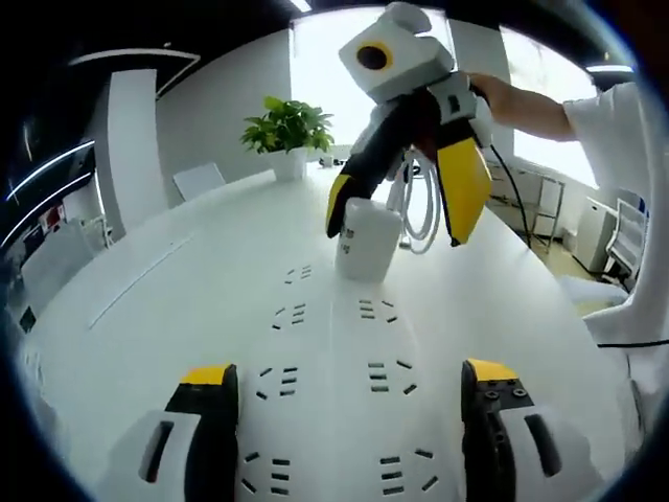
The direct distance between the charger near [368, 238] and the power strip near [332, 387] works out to 82 millimetres.
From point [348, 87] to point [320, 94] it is 306 millimetres.
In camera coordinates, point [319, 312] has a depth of 124 millimetres.
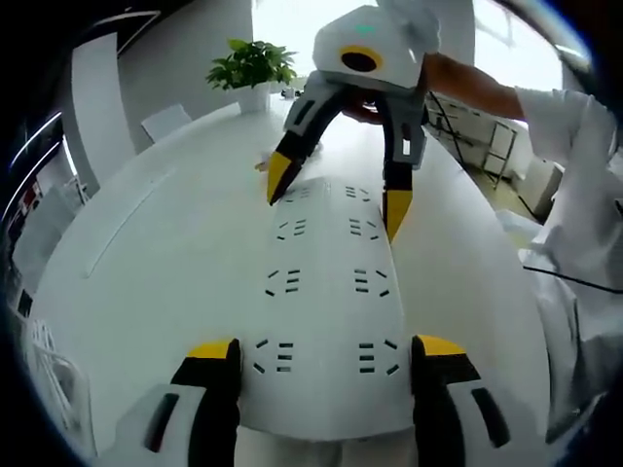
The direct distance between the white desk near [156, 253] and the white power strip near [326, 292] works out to 201 millimetres.
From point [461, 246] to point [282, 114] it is 651 millimetres.
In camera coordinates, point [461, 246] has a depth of 168 millimetres.
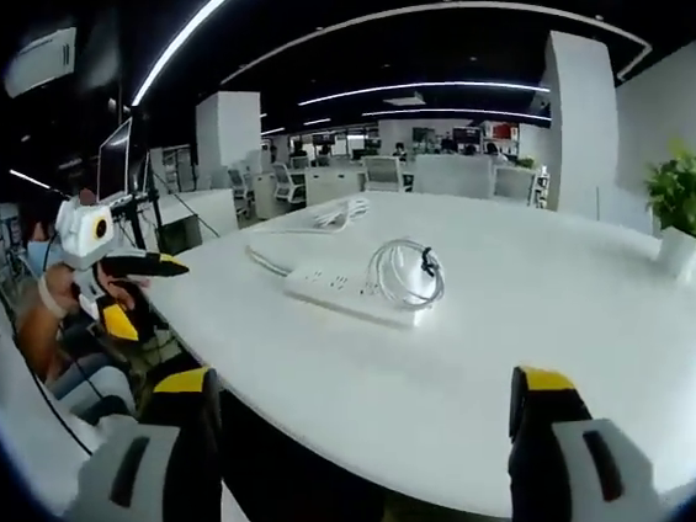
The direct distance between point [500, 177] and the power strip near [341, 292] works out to 2305 millimetres.
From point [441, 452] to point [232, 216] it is 2385 millimetres.
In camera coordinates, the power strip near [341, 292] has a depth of 359 millimetres.
